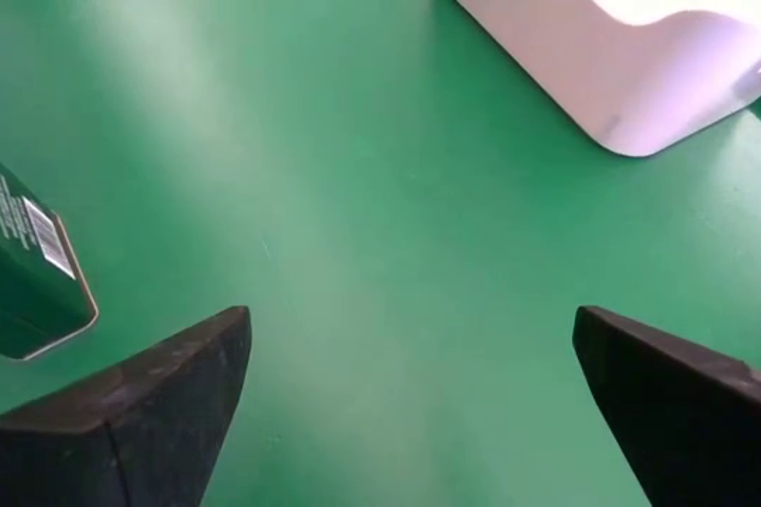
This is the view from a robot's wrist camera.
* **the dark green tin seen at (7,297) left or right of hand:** left
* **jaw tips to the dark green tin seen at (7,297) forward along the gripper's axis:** 24 millimeters
